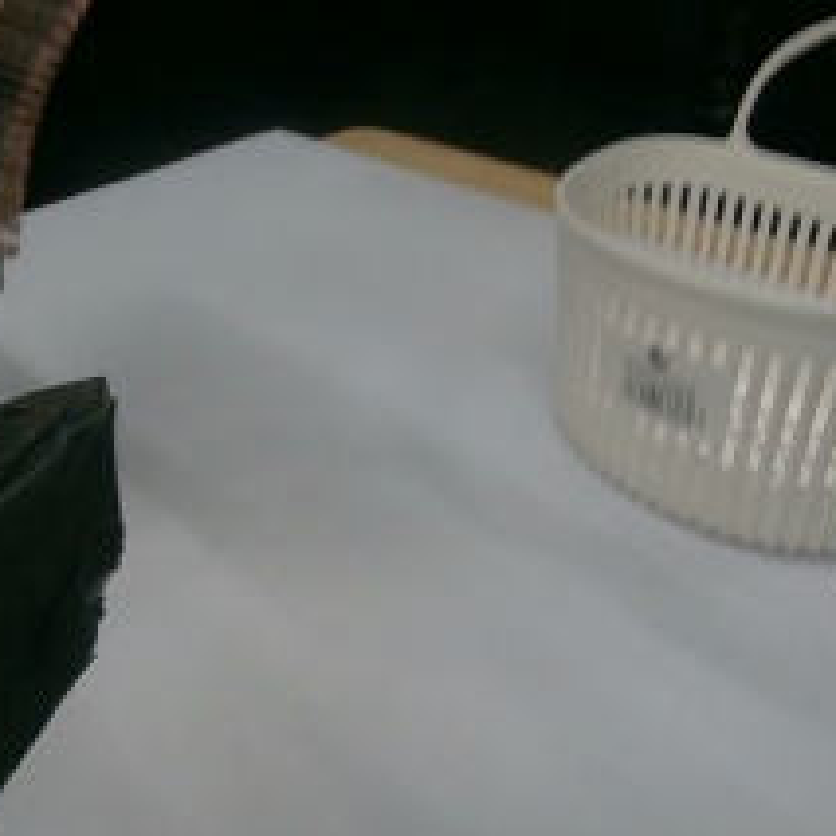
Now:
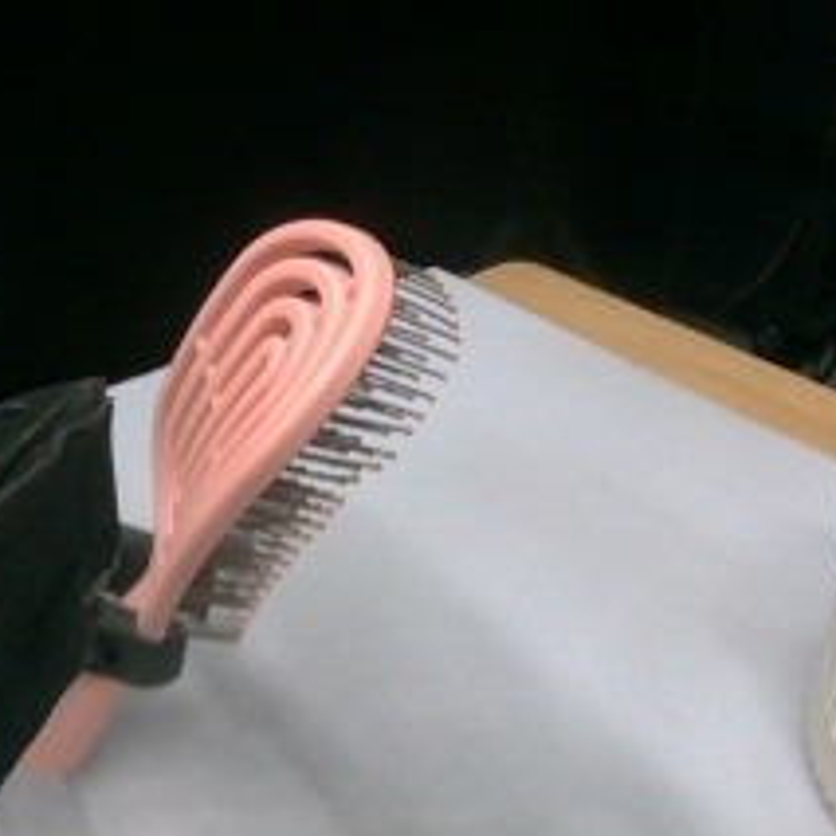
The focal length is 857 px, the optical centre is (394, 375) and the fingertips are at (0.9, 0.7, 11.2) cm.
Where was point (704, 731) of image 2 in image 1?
[474, 410]
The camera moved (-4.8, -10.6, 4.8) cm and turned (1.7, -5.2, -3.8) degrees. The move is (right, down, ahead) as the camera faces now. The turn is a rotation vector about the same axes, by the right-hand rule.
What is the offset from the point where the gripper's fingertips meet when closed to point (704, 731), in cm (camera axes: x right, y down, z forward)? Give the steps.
Same point in image 1: (474, 410)
Lens distortion: small
Without the rotation = (474, 410) rotated by (-1.7, 5.2, 3.8) degrees = (550, 444)
Disparity in y = 444 - 731 = -287 px
Pixels from centre = 444 - 375 = 69 px
Depth = (focal length * move down - pixels from centre * move ahead) / disparity = (857 * (-10.6) - 69 * 4.8) / (-287) = (-9084.2 - 331.2) / (-287) = -9415.4 / (-287) = 32.8 cm
Right of the camera ~ 12.0 cm
Down from the camera ~ 13.8 cm
From the fingertips = (right, down, depth) - fingertips = (12.0, 13.8, 32.8) - (0.9, 0.7, 11.2) = (11.1, 13.1, 21.6) cm
Would the fingertips close on that exact spot? no
